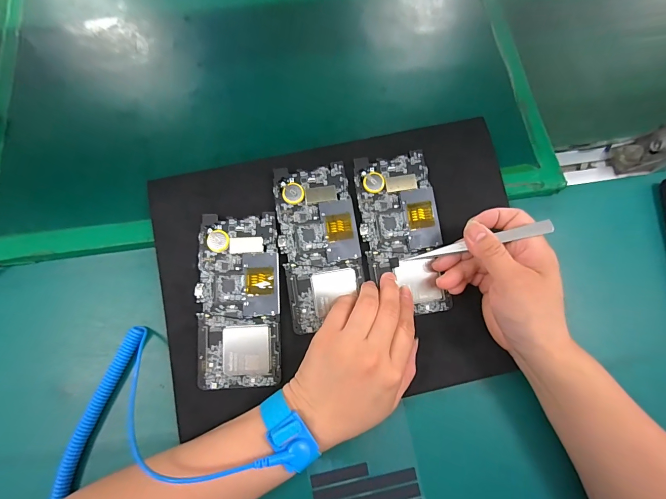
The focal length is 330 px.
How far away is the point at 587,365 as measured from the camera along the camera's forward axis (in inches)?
9.76

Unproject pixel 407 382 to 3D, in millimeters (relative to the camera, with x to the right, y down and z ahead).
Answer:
(64, 114, 281)

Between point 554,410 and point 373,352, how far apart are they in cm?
15.9

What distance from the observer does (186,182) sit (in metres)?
0.311

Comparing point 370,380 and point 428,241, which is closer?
point 370,380

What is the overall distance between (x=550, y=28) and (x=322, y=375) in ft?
1.723

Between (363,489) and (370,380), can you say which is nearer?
(370,380)

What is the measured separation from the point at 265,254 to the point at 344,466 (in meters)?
0.200

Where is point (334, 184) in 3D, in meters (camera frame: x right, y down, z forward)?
(0.001, -0.063, 0.319)

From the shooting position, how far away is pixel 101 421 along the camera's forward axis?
0.961 ft

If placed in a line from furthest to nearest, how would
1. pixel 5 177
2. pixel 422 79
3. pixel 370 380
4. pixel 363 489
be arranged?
pixel 422 79, pixel 5 177, pixel 363 489, pixel 370 380

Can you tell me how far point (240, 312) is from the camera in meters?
0.298

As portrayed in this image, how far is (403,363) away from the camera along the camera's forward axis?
0.260m

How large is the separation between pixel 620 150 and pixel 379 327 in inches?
13.20

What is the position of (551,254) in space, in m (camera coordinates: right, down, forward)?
(0.168, 0.004, 0.254)

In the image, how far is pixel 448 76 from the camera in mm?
721

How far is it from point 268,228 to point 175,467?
19.7 cm

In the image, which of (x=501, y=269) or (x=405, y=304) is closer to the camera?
(x=501, y=269)

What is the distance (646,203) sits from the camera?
0.350 meters

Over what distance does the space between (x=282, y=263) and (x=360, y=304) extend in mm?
86

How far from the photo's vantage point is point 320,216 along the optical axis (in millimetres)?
313

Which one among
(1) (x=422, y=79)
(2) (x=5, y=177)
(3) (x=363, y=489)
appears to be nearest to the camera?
(3) (x=363, y=489)

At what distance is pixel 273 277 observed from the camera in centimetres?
30.3
